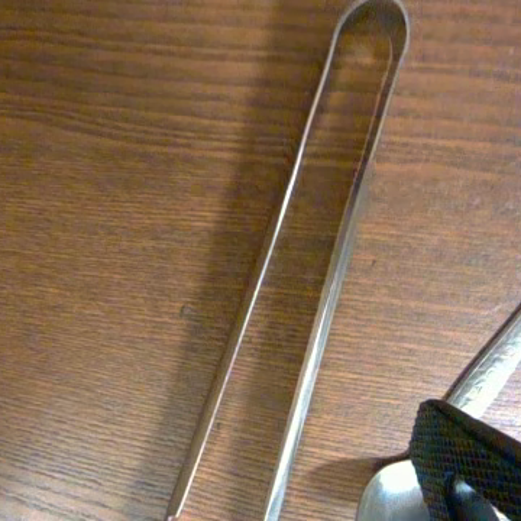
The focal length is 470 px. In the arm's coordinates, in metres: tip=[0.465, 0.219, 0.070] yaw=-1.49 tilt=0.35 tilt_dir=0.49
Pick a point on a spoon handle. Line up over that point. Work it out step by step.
Spoon handle: pixel (478, 385)
Where the gripper would land: (222, 325)
Gap right in the picture ~ 0.090 m
Gap up in the picture ~ -0.018 m
Picture right, in the arm's axes = (cos(yaw), sin(yaw)) = (cos(-1.49), sin(-1.49)) = (0.081, -0.997)
Picture up, in the arm's axes = (-sin(yaw), cos(yaw)) = (0.997, 0.081)
Move = gap right * picture right + gap up * picture up = 0.090 * (0.081, -0.997) + (-0.018) * (0.997, 0.081) = (-0.011, -0.091) m
Target = tip + move = (0.465, 0.219) + (-0.011, -0.091) = (0.454, 0.128) m
Length of the move = sqrt((-0.011)**2 + (-0.091)**2) = 0.092 m
Lined up before moving (within 0.02 m)? 0.092 >= 0.02, so no
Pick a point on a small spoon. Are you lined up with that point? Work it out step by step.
Small spoon: pixel (391, 501)
Where the gripper would land: (222, 325)
Gap right in the picture ~ 0.064 m
Gap up in the picture ~ -0.065 m
Picture right, in the arm's axes = (cos(yaw), sin(yaw)) = (cos(-1.49), sin(-1.49)) = (0.081, -0.997)
Picture up, in the arm's axes = (-sin(yaw), cos(yaw)) = (0.997, 0.081)
Move = gap right * picture right + gap up * picture up = 0.064 * (0.081, -0.997) + (-0.065) * (0.997, 0.081) = (-0.060, -0.069) m
Target = tip + move = (0.465, 0.219) + (-0.060, -0.069) = (0.405, 0.150) m
Length of the move = sqrt((-0.060)**2 + (-0.069)**2) = 0.091 m
Lined up (within 0.02 m)? 0.091 >= 0.02, so no
